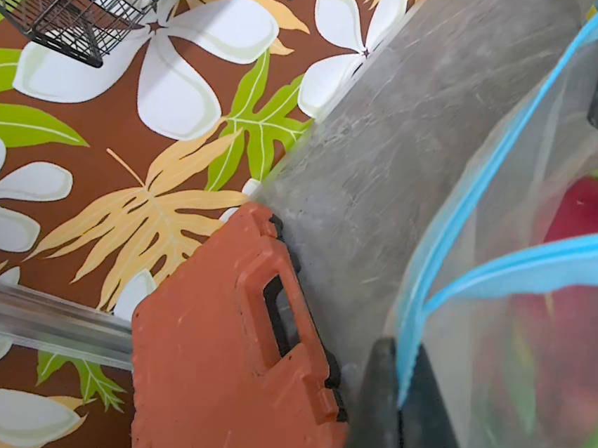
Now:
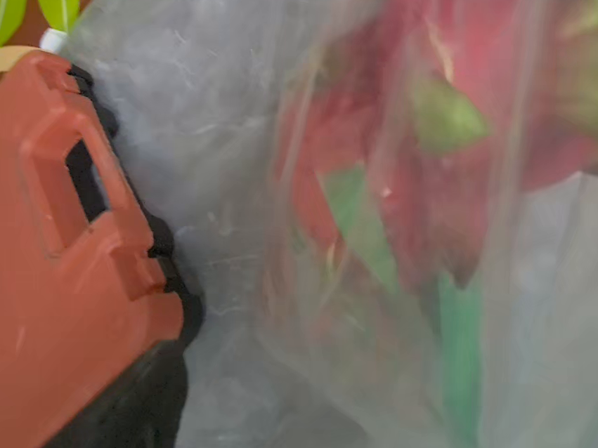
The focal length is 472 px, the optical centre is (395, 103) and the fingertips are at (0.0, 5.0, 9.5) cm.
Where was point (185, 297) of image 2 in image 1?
[349, 425]
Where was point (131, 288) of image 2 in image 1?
[317, 413]
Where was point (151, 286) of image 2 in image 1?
[329, 413]
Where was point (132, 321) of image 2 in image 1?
[318, 443]
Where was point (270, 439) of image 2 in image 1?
out of view
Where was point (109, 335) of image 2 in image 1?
out of view
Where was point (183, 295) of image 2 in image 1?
[348, 423]
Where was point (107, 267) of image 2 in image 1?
[300, 391]
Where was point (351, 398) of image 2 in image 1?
out of view
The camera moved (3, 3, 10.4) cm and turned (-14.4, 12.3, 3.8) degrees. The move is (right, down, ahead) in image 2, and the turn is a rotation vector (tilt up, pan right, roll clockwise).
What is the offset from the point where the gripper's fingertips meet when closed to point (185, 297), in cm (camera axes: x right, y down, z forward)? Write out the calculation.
Match in image 1: (349, 425)
Lens distortion: small
Corrected for the turn = (349, 425) rotated by (14.4, -12.3, -3.8) degrees = (271, 287)
Disparity in x = 271 - 185 = 86 px
Pixels from centre = 271 - 395 = -124 px
Depth = (focal length * move right - pixels from centre * move ahead) / disparity = (472 * 3 - (-124) * 10.4) / 86 = (1416 - (-1289.6)) / 86 = 2705.6 / 86 = 31.5 cm
Right of the camera ≈ -14.0 cm
Down from the camera ≈ 12.1 cm
From the fingertips = (right, down, depth) - fingertips = (-14.0, 12.1, 31.5) - (0.0, 5.0, 9.5) = (-14.0, 7.1, 22.0) cm
Between the fingers? no
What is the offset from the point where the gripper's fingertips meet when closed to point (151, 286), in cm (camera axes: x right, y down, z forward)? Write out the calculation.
Match in image 1: (329, 413)
Lens distortion: small
Corrected for the turn = (329, 413) rotated by (14.4, -12.3, -3.8) degrees = (251, 281)
Disparity in x = 251 - 151 = 100 px
Pixels from centre = 251 - 395 = -144 px
Depth = (focal length * move right - pixels from centre * move ahead) / disparity = (472 * 3 - (-144) * 10.4) / 100 = (1416 - (-1497.6)) / 100 = 2913.6 / 100 = 29.1 cm
Right of the camera ≈ -15.0 cm
Down from the camera ≈ 10.6 cm
From the fingertips = (right, down, depth) - fingertips = (-15.0, 10.6, 29.1) - (0.0, 5.0, 9.5) = (-15.0, 5.6, 19.6) cm
Between the fingers? no
